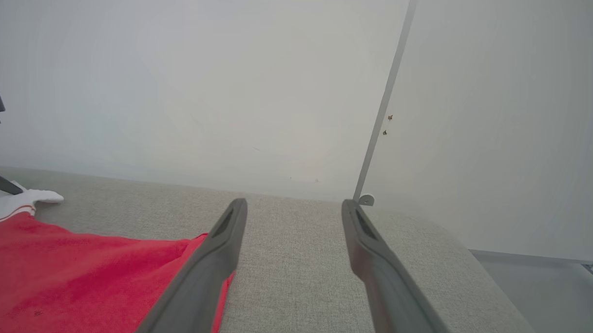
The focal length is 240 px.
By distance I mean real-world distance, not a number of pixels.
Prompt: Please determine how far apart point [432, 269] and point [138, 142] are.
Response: 61.4cm

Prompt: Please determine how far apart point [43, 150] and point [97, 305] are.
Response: 56.8cm

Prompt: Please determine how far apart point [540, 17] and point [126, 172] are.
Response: 96.5cm

